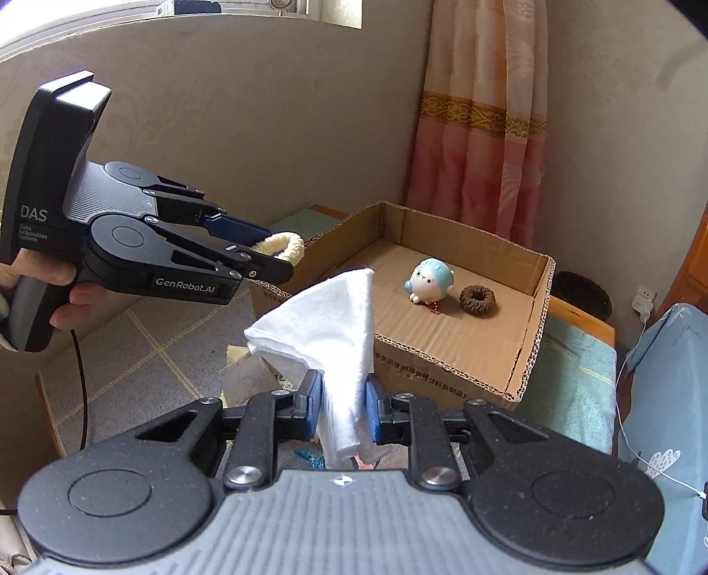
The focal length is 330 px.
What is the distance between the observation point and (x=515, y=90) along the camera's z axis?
0.577m

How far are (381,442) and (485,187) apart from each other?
2.608 feet

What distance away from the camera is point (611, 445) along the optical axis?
0.738 feet

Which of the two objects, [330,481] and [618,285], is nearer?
[330,481]

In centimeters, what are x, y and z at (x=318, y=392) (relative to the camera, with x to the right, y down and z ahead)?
(-1.0, 3.6, 13.0)

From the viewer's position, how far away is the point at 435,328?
327 mm

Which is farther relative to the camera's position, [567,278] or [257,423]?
[567,278]

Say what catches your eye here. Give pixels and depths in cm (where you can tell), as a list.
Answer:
- cream ring (286,246)
- white folded cloth (328,323): 15.6 cm

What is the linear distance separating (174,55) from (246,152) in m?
0.193

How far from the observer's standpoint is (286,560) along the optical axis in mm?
39

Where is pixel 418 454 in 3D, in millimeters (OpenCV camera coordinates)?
(17, 35, 70)

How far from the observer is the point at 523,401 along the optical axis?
0.272 meters

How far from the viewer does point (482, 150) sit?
68.5 cm

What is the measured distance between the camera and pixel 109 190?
0.147m

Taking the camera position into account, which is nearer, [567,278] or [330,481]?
[330,481]

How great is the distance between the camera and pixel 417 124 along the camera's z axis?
2.532 feet

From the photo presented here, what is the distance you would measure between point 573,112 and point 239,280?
1148 mm

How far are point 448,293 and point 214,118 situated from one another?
38.4 cm
